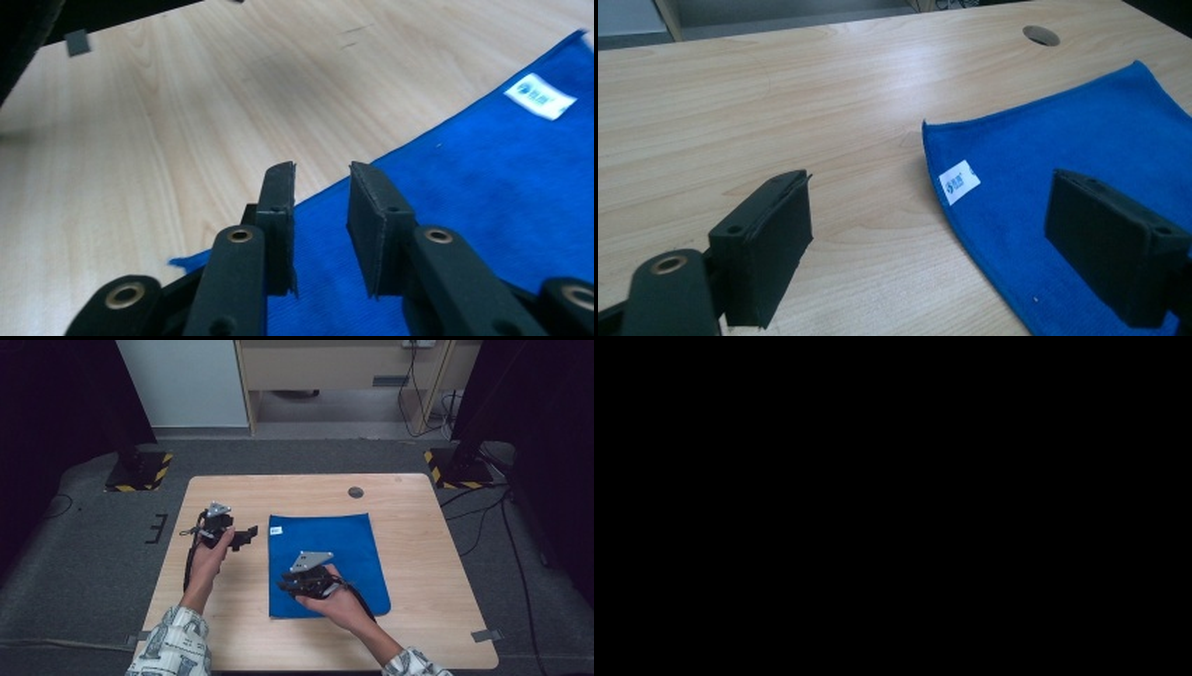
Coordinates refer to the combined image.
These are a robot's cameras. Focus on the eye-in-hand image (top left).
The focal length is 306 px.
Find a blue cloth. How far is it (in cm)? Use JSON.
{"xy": [491, 174], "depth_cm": 18.3}
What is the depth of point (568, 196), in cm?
17.1
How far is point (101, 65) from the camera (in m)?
0.28
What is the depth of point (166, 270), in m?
0.16
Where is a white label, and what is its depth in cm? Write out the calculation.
Pixel: (540, 97)
Opposite edges: (531, 111), (547, 84)
Apparent span = √((547 - 531)² + (111 - 84)²) = 31 px
Actual span ≈ 2.2 cm
Depth = focal length · actual span / apparent span = 306 · 2.2 / 31 = 21.7 cm
